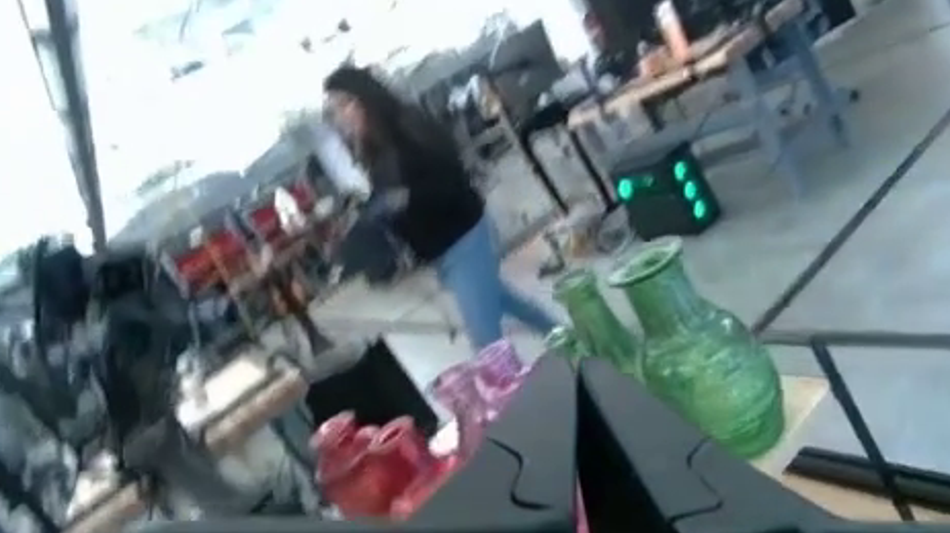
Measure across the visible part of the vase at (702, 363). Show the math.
Real span: about 13.8 cm
Endpoints: (622, 261), (769, 448)
Span in the image = sqrt((769 - 622)^2 + (448 - 261)^2) = 238 px
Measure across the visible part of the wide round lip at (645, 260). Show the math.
Real span: about 4.9 cm
Endpoints: (607, 280), (682, 242)
Span in the image = sqrt((682 - 607)^2 + (280 - 242)^2) = 84 px
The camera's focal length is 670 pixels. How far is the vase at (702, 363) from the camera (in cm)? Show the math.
Depth = focal length * real span / span in the image = 670 * 13.8 / 238 = 38.8 cm
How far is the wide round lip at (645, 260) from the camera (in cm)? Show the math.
Depth = focal length * real span / span in the image = 670 * 4.9 / 84 = 39.1 cm
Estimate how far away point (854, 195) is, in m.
3.013
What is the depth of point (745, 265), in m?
2.996
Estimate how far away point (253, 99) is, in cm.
464.1
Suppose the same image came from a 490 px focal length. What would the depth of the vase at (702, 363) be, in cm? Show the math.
Depth = focal length * real span / span in the image = 490 * 13.8 / 238 = 28.4 cm
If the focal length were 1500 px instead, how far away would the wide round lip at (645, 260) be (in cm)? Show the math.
Depth = focal length * real span / span in the image = 1500 * 4.9 / 84 = 87.5 cm
